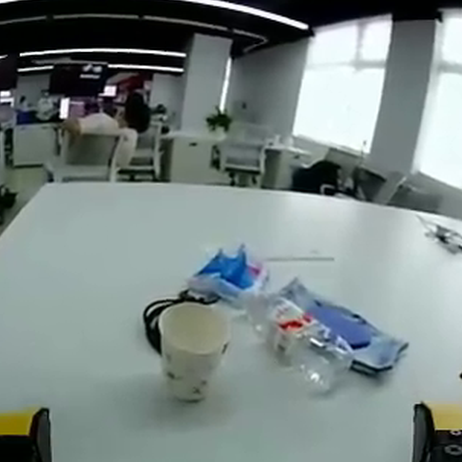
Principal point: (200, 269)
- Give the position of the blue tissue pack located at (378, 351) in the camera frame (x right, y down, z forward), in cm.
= (21.8, 10.7, 40.3)
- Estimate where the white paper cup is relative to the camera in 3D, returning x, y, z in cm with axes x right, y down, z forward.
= (-2.5, 5.6, 31.3)
